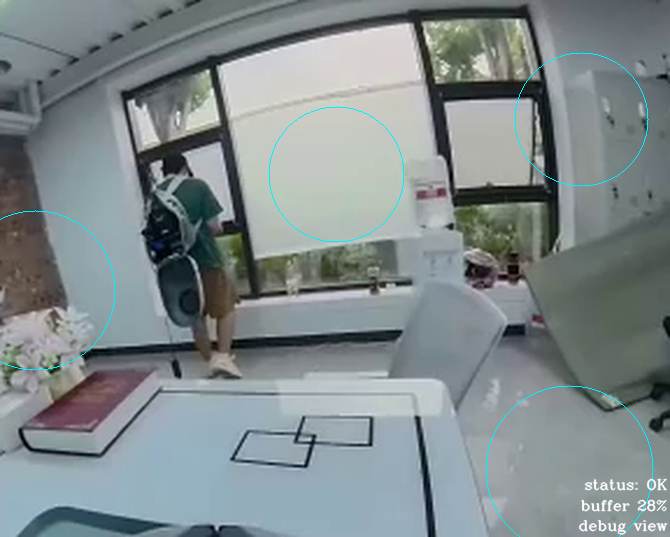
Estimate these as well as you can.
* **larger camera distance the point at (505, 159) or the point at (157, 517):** The point at (505, 159)
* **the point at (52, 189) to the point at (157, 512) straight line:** 12.6 ft
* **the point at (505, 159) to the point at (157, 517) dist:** 10.8 ft
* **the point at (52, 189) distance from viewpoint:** 9.4 ft
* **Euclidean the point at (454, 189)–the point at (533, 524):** 7.9 ft
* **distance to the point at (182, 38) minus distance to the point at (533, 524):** 5.0 ft
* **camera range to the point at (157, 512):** 0.9 ft
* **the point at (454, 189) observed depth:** 9.8 ft
